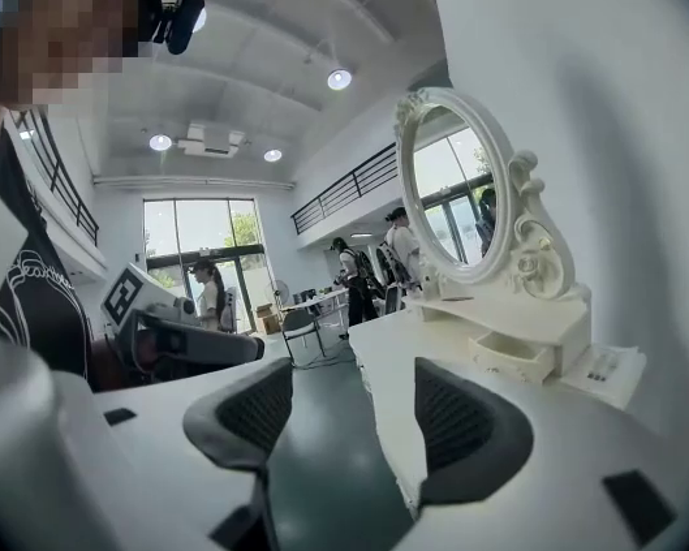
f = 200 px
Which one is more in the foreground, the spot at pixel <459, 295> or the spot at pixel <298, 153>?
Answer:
The spot at pixel <459, 295>.
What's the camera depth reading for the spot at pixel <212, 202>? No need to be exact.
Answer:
Roughly 5.3 m.
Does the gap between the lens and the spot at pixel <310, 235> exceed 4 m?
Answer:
Yes.
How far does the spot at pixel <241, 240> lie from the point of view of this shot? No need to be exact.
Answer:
Roughly 5.8 m.
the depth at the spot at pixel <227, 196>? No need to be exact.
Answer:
Roughly 5.5 m.
